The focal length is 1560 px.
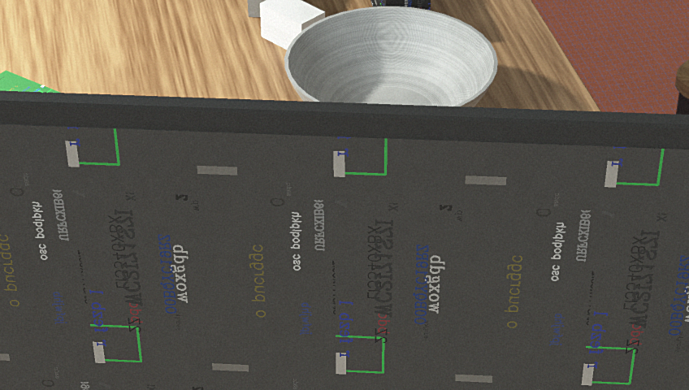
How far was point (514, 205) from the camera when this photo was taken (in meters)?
0.54

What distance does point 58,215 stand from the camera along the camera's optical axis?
0.56m

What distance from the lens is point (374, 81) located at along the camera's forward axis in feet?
4.35

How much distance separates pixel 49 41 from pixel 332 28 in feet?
0.86

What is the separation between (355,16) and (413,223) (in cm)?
79.5

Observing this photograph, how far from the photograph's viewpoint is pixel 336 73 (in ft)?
4.32

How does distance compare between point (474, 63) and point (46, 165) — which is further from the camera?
point (474, 63)

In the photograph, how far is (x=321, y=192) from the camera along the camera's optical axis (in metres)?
0.54

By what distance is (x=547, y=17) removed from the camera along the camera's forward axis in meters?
3.25

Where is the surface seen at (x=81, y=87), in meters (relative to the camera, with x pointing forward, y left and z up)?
(1.331, 0.224, 0.092)

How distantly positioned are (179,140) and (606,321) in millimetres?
169

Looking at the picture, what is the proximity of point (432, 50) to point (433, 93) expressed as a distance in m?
0.04

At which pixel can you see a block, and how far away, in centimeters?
(287, 19), 135.9 centimeters

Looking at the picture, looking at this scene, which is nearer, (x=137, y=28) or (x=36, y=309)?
(x=36, y=309)

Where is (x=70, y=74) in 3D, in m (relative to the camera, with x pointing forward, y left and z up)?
(1.348, 0.237, 0.104)

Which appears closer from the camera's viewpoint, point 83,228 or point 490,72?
point 83,228

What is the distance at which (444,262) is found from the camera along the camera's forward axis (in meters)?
0.56

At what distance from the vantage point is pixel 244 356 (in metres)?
0.59
